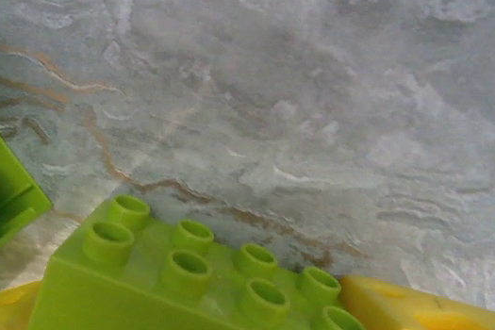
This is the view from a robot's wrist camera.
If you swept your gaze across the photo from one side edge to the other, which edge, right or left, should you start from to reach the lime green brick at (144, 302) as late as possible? right
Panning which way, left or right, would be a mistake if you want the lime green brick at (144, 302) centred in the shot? right
